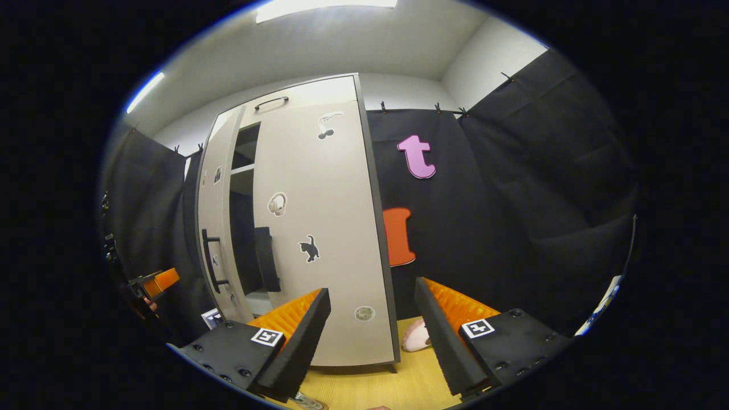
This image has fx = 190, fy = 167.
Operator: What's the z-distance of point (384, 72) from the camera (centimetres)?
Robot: ~165.3 cm
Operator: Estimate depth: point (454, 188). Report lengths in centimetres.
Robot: ~91.0 cm
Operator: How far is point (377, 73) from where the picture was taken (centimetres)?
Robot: ~163.2 cm
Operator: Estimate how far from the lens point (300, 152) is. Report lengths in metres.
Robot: ~0.395 m
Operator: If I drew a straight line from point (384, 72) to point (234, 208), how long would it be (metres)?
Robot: ~2.336 m
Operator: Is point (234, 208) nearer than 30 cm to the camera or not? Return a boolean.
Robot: False
